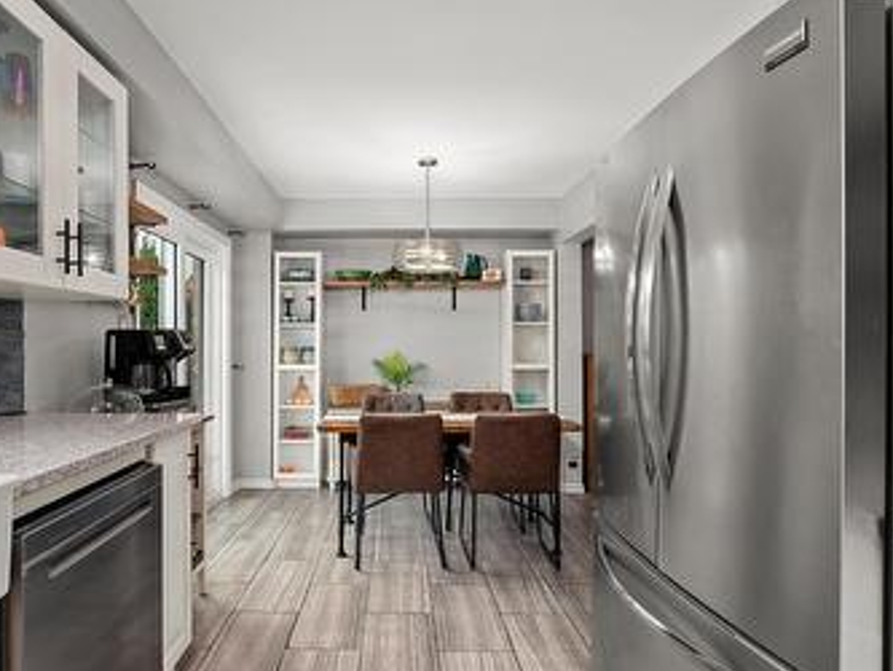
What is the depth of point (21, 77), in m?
1.72
